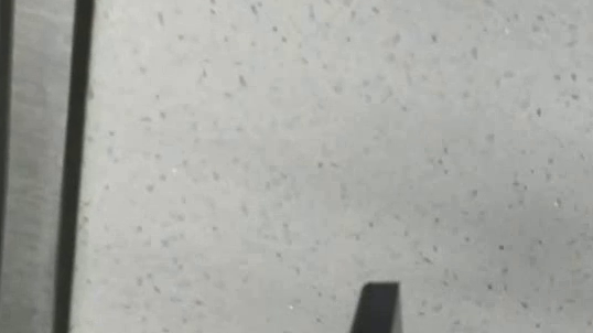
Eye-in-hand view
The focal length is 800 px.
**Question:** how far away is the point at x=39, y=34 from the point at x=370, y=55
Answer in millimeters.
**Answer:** Around 125 millimeters, point to point.

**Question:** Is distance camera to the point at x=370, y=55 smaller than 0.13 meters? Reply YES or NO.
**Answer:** NO

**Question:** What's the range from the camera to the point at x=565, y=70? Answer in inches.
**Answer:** The depth is 11.6 inches.

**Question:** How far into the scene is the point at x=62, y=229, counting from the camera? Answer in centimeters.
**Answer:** Roughly 36.5 centimeters from the viewpoint.

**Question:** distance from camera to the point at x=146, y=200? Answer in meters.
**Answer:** Approximately 0.355 meters.

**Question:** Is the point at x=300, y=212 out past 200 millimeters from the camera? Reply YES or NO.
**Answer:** YES

